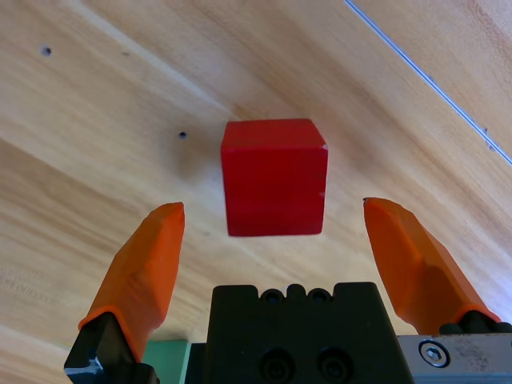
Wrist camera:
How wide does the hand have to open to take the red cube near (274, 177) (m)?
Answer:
about 0.039 meters
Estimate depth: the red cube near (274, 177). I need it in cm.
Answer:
about 12.1 centimeters
